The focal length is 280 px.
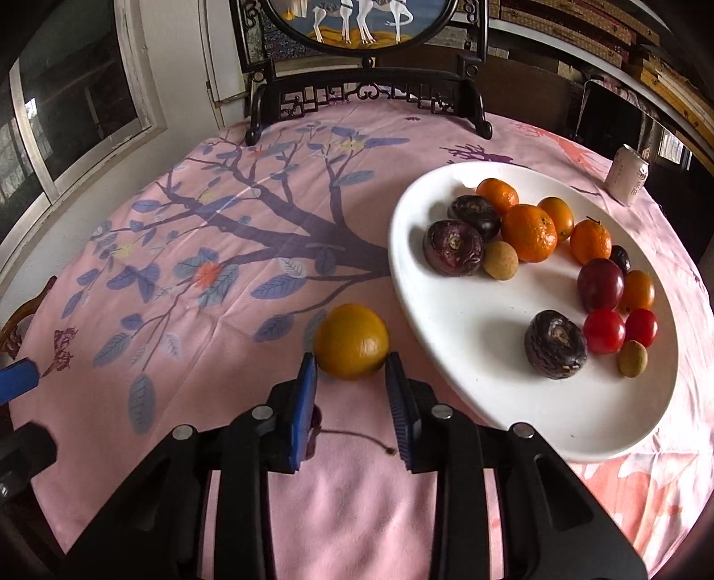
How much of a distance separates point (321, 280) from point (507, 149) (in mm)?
354

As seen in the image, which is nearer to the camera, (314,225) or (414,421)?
(414,421)

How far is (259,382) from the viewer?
0.138 m

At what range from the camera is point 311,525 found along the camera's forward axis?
0.092 metres

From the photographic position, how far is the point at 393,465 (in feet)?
0.362

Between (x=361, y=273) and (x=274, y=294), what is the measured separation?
0.059 m

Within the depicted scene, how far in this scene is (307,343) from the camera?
0.153 meters

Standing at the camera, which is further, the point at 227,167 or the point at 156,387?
the point at 227,167

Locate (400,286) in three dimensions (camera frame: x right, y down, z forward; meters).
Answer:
(0.022, -0.002, 0.129)

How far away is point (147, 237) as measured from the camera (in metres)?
0.236

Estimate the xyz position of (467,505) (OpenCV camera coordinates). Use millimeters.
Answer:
(25, 47, 43)

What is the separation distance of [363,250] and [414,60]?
1.096 metres

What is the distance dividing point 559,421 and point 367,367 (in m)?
0.112

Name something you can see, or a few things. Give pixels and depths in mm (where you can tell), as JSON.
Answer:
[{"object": "white plate", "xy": [469, 312], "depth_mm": 152}, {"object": "loose orange", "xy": [350, 341], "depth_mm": 115}, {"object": "small white can", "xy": [627, 176]}]

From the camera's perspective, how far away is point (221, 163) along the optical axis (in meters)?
0.330

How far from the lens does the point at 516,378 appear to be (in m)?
0.125

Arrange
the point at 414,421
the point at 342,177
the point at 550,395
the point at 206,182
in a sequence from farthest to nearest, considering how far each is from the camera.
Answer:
the point at 206,182, the point at 342,177, the point at 550,395, the point at 414,421

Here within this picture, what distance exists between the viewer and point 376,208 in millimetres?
224
